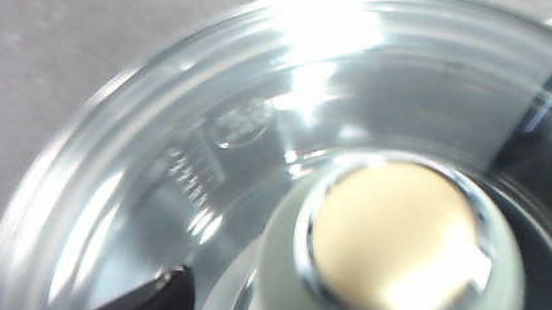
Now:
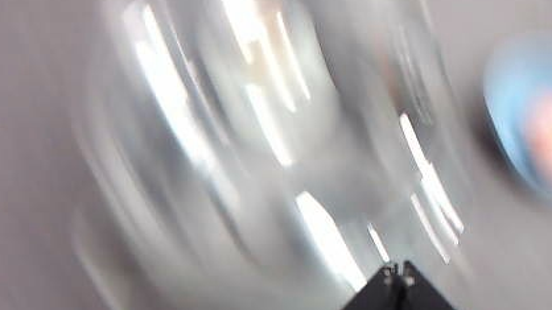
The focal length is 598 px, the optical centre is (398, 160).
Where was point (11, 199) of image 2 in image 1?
out of view
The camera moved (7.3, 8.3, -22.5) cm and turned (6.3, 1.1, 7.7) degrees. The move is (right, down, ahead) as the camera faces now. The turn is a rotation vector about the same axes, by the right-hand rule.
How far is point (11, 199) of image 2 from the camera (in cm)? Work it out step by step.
In image 1: out of view, so can't triangulate
Depth ~ 54.0 cm
